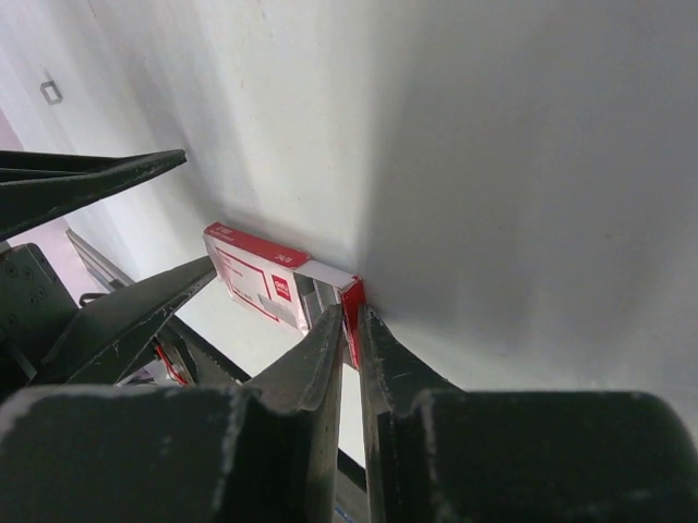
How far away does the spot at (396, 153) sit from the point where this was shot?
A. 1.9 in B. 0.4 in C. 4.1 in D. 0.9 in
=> C
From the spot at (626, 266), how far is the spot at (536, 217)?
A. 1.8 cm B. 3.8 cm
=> A
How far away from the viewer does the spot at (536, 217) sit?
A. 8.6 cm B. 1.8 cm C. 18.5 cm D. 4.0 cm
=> A
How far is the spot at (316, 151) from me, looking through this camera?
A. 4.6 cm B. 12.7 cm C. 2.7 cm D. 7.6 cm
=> B
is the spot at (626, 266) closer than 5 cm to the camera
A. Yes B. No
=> B
